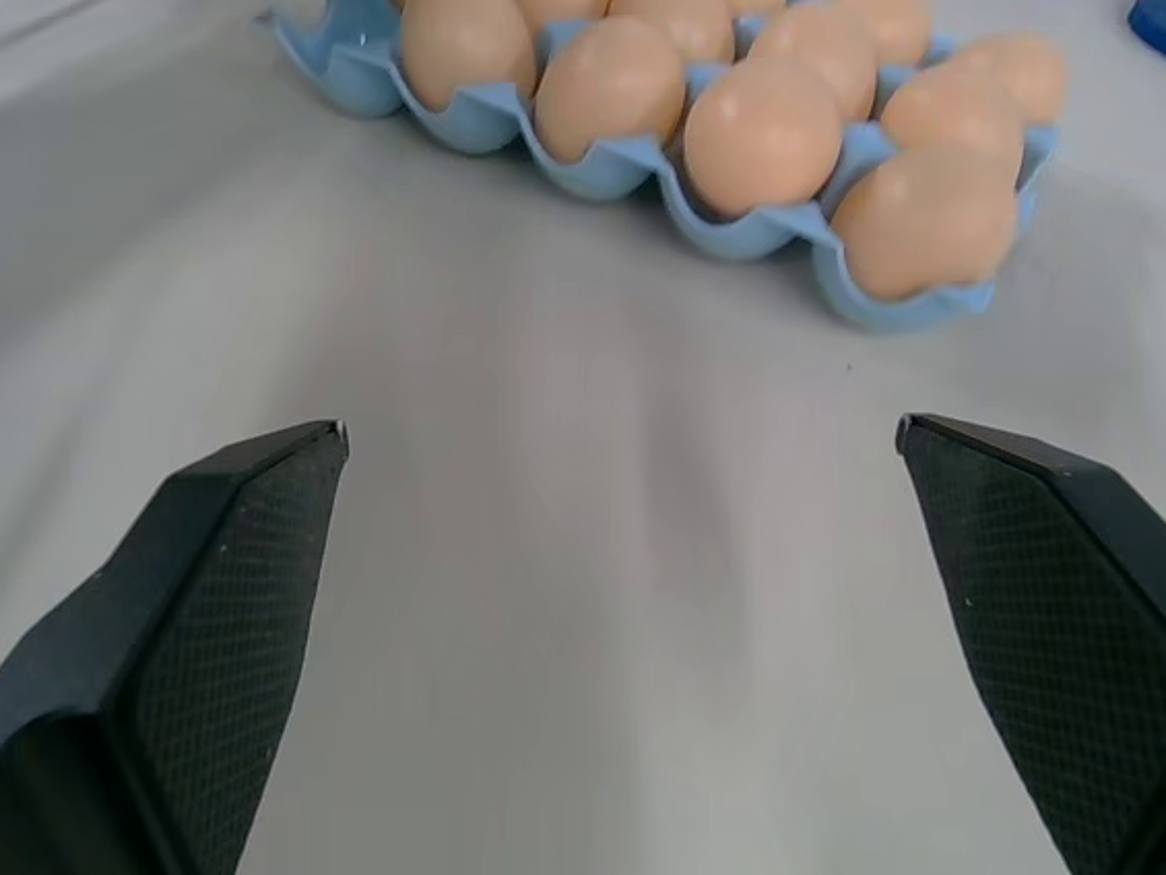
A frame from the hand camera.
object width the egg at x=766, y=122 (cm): 4.3
